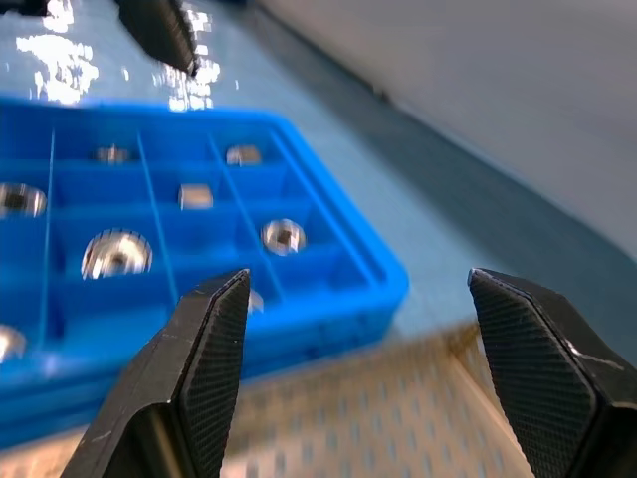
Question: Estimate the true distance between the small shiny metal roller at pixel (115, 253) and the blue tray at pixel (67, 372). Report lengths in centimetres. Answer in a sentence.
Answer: The Euclidean distance from the small shiny metal roller at pixel (115, 253) to the blue tray at pixel (67, 372) measures 9.0 centimetres.

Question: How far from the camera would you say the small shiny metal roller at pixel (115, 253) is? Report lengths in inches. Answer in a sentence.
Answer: The small shiny metal roller at pixel (115, 253) has a depth from the camera of 8.6 inches.

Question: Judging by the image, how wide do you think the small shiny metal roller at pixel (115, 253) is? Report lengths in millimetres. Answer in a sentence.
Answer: For the small shiny metal roller at pixel (115, 253), the width is 35 millimetres.

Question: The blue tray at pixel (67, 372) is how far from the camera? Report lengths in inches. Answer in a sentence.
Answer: The z-distance from the camera to the blue tray at pixel (67, 372) is 5.6 inches.

